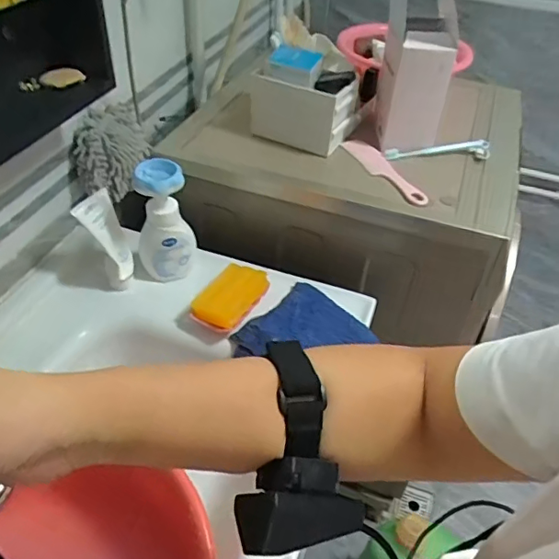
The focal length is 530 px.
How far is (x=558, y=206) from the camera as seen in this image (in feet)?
6.718

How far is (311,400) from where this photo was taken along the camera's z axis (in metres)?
0.296

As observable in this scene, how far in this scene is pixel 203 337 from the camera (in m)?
0.767

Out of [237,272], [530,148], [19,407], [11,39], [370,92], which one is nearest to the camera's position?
[19,407]

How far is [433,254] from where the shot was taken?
835 mm

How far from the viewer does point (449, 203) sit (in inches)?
32.78

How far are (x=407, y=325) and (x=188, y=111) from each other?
670 mm

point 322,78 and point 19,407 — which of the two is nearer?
point 19,407

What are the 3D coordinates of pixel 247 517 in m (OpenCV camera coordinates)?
(-0.017, 0.124, 0.275)

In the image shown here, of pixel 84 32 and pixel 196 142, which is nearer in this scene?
pixel 84 32

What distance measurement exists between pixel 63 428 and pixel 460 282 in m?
0.737

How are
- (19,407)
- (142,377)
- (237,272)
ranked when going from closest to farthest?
1. (19,407)
2. (142,377)
3. (237,272)

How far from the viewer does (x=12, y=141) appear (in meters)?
0.664

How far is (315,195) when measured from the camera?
2.741ft

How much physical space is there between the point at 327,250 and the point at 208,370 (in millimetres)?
661

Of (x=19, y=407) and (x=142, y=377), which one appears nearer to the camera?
(x=19, y=407)

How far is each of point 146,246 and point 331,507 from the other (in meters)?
0.594

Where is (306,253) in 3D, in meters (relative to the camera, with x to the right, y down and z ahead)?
(0.049, -0.047, 0.947)

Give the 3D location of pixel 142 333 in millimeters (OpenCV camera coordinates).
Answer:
(-200, 78, 769)

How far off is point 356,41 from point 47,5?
0.658 m

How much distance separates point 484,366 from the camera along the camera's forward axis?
291mm

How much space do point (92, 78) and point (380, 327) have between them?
648 millimetres

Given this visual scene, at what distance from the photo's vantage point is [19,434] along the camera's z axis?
229mm
